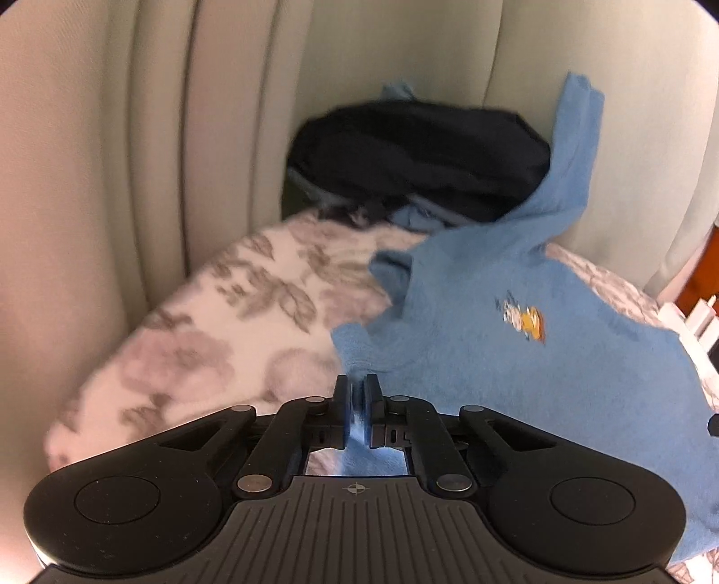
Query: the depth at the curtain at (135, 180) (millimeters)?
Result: 194 mm.
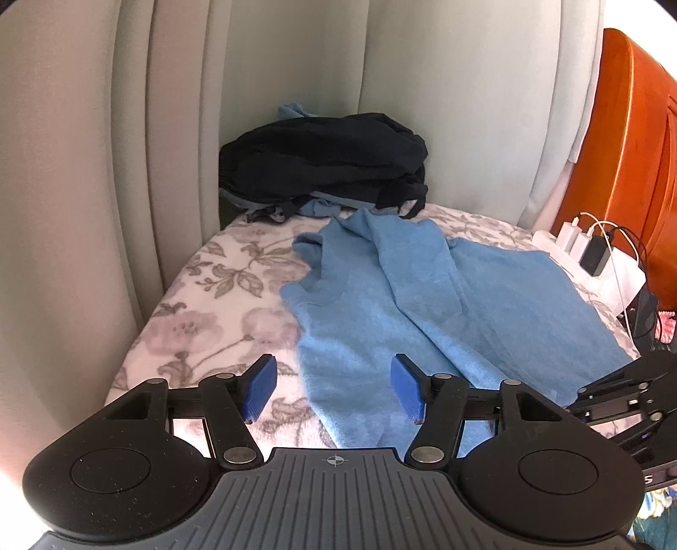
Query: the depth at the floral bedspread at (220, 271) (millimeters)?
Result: 342 mm.
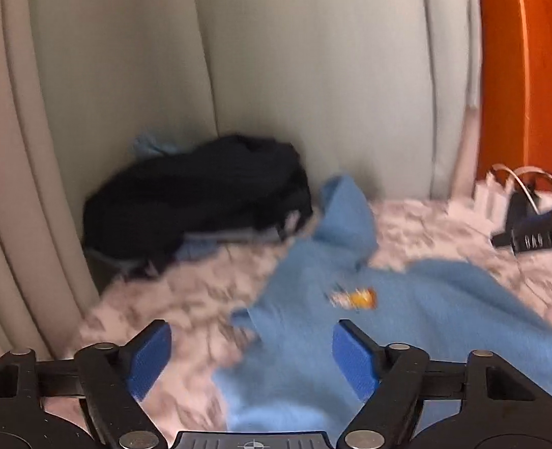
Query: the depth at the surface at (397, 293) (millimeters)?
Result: 421 mm.
